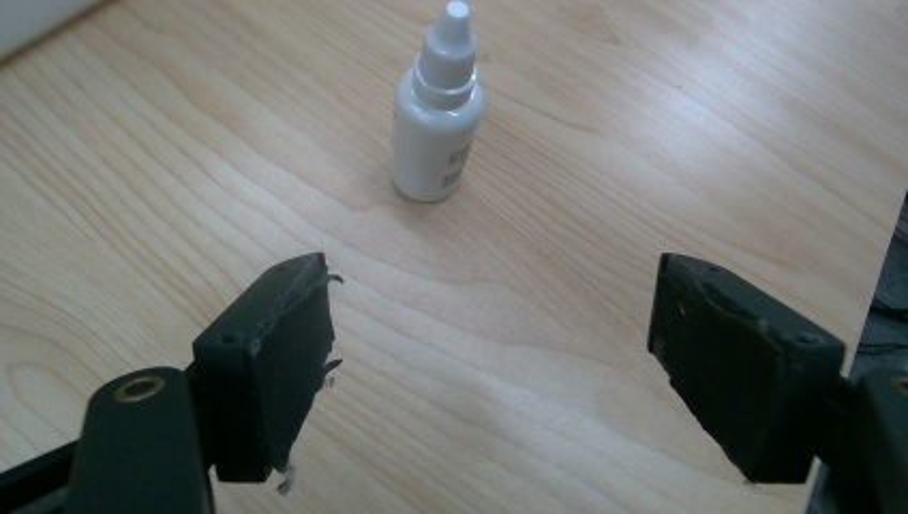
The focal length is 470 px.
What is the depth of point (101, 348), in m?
0.157
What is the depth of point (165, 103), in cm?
19.7
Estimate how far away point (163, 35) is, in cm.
21.0
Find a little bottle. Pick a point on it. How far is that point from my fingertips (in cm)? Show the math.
Where the fingertips would meet: at (490, 283), depth ≈ 11.2 cm
Little bottle: at (437, 118), depth ≈ 15.1 cm
Forward = object depth − fingertip depth = 15.1 − 11.2 = 3.9 cm
Right of the fingertips ≈ -1.4 cm
Down from the fingertips ≈ -5.1 cm
Straight-line distance = √(forward² + right² + down²) = √(3.9² + (-1.4)² + (-5.1)²) = 6.6 cm
